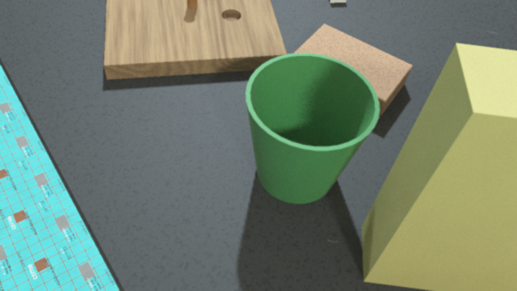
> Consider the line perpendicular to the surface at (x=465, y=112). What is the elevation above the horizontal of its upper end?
~0 deg
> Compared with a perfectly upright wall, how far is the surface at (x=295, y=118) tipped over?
~9 deg
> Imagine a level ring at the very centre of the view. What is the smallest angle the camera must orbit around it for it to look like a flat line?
~52 deg
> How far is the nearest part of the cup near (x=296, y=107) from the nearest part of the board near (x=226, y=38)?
~9 cm
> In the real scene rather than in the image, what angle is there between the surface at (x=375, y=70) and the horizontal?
~0 deg
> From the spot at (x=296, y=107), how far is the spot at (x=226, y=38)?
~12 cm
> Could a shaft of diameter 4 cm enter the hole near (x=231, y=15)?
no
